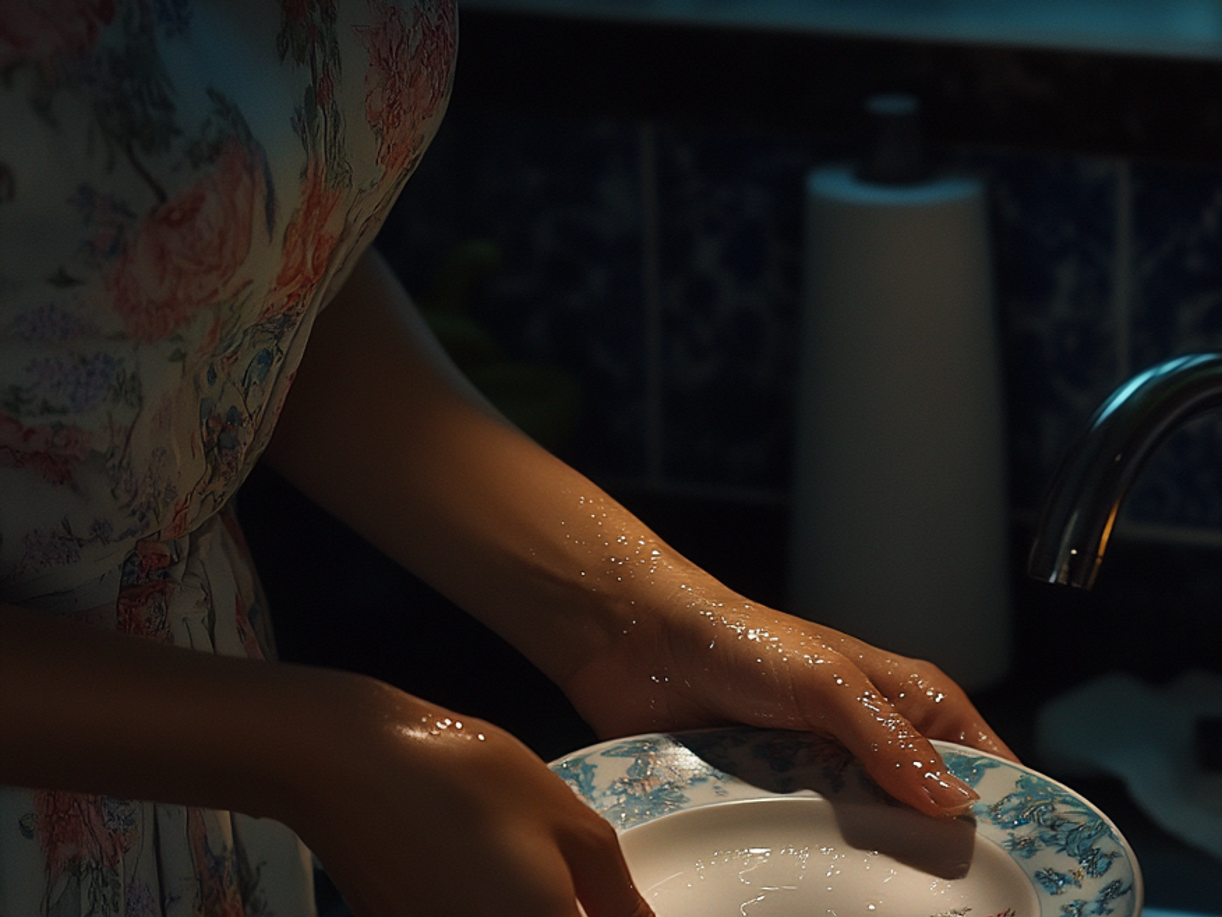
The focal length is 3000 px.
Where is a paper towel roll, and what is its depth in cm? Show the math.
Location: (901, 425)
Edge pixels: (885, 184), (918, 656)
Span in pixels = √((918 - 885)² + (656 - 184)²) = 473 px
True span ≈ 24.1 cm
Depth = focal length × true span / span in pixels = 3000 × 24.1 / 473 = 152.9 cm
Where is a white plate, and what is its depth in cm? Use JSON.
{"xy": [855, 889], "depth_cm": 110.2}
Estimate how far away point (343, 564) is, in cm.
158.8
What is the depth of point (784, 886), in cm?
110.6
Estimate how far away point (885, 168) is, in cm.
149.5
